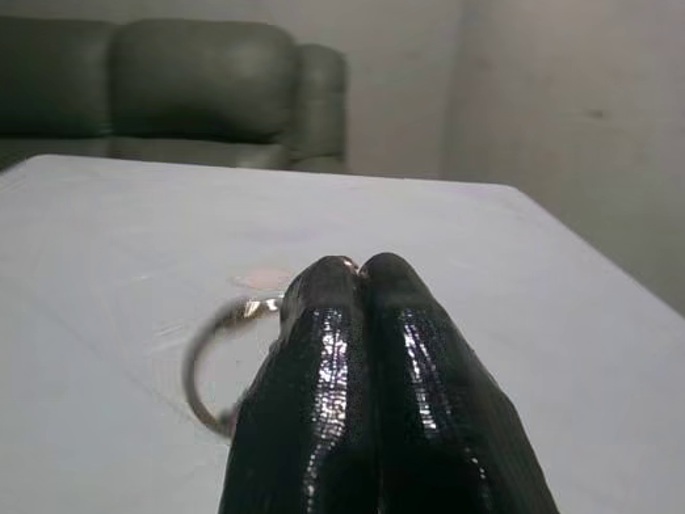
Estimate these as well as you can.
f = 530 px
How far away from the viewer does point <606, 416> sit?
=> 34.9 cm.
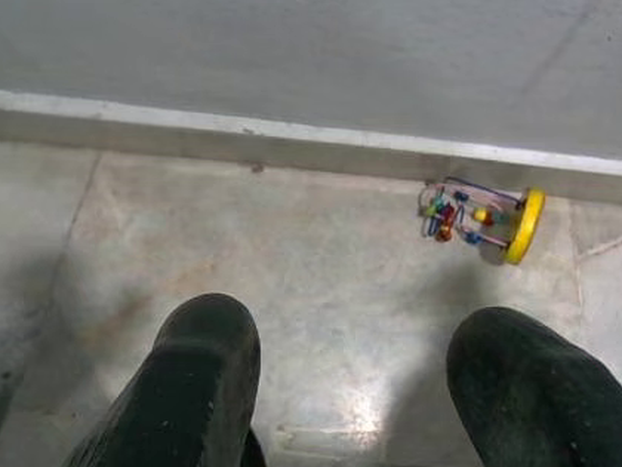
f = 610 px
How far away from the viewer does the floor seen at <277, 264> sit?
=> 66.5 cm.
